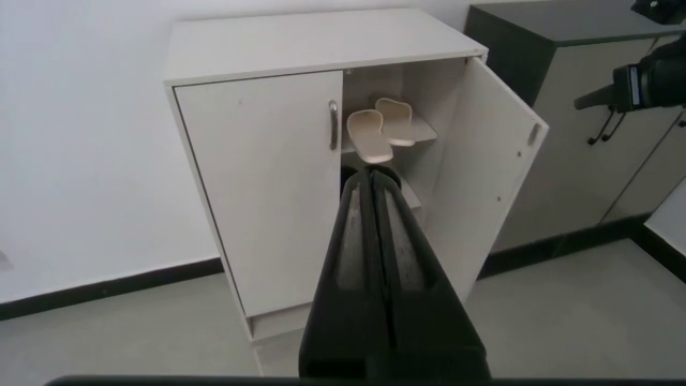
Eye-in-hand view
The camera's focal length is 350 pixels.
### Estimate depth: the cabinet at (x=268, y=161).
From where the picture was taken, the cabinet at (x=268, y=161) is about 56.5 centimeters away.

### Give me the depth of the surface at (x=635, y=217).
Relative to the camera, the surface at (x=635, y=217) sits at a depth of 125.1 centimeters.

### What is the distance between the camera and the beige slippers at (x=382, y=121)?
The z-distance from the camera to the beige slippers at (x=382, y=121) is 71.3 centimeters.

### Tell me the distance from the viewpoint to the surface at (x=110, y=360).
The surface at (x=110, y=360) appears at a camera distance of 91.0 centimeters.

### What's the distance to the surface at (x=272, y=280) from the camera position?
The distance from the camera to the surface at (x=272, y=280) comes out to 78.3 centimeters.

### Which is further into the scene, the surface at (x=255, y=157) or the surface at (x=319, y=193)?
Between the surface at (x=255, y=157) and the surface at (x=319, y=193), the more distant from the lens is the surface at (x=319, y=193).

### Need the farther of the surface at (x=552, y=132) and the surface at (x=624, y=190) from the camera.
Between the surface at (x=624, y=190) and the surface at (x=552, y=132), the one that lies farther from the camera is the surface at (x=624, y=190).

